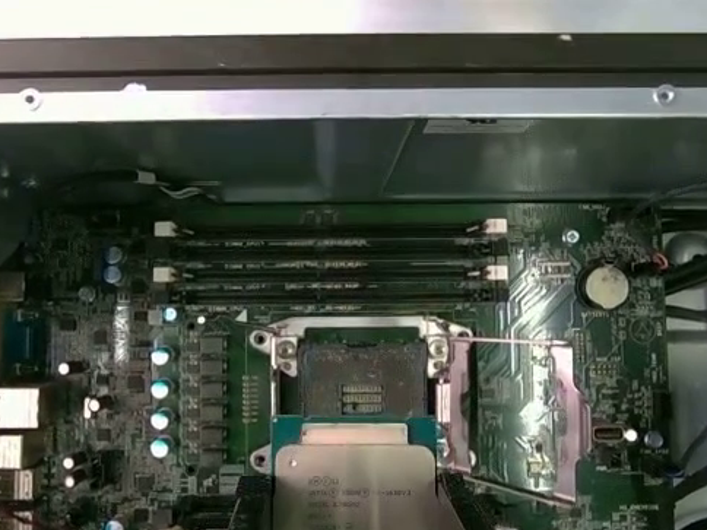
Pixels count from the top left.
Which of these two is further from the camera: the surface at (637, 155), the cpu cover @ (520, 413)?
cpu cover @ (520, 413)

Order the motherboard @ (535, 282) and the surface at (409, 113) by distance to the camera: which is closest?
surface at (409, 113)

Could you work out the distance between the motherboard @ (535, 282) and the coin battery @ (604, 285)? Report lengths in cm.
3.0

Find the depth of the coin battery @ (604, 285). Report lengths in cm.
27.2

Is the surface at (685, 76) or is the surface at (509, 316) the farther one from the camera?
surface at (509, 316)

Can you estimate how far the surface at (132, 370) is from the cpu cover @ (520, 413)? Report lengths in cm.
18.1

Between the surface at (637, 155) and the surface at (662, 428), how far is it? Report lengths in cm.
14.1

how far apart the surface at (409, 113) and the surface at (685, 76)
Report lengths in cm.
6.0

